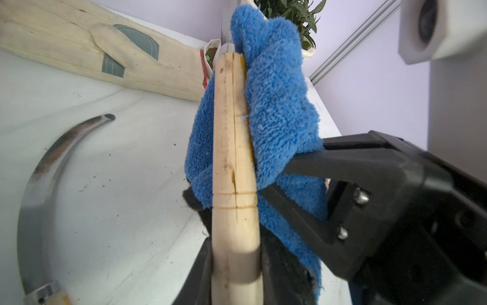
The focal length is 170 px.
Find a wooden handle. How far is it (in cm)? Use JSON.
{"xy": [236, 235], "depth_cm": 7.8}
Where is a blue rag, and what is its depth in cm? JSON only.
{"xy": [283, 116], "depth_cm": 8.8}
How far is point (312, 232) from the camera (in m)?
0.100
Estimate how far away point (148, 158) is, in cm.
21.3
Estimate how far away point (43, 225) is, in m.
0.144
